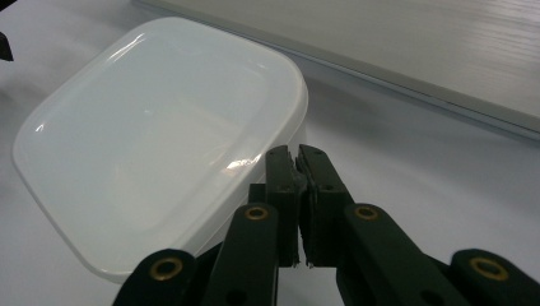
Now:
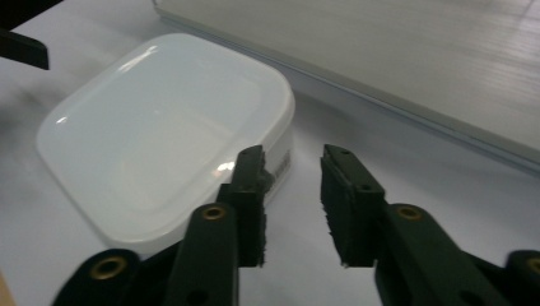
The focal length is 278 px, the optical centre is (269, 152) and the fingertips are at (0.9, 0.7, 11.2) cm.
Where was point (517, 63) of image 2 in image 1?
[497, 20]
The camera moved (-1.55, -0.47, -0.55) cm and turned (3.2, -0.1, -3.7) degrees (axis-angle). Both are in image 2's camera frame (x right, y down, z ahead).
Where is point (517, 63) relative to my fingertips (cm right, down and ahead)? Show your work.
In image 1: (497, 20)
Lens distortion: small
Corrected for the turn = (497, 20) rotated by (-3.2, 0.1, 3.7) degrees = (500, 53)
Disparity in x = 500 - 517 = -17 px
Pixels from centre = 500 - 269 = 231 px
Depth = (focal length * move right - pixels from centre * move ahead) / disparity = (278 * (-1.55) - 231 * (-0.55)) / (-17) = (-430.9 - (-127.05)) / (-17) = -303.85 / (-17) = 17.9 cm
Right of the camera = (x - centre x) * depth / focal length = (517 - 269) * 17.9 / 278 = 16.0 cm
Down from the camera = (y - centre y) * depth / focal length = (63 - 152) * 17.9 / 278 = -5.7 cm
From the fingertips = (right, down, depth) - fingertips = (16.0, -5.7, 17.9) - (0.9, 0.7, 11.2) = (15.1, -6.4, 6.7) cm
Between the fingers? no
